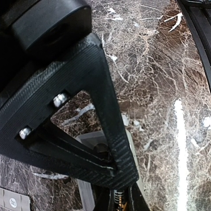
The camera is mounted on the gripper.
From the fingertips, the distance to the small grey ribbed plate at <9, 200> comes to thirteen centimetres.
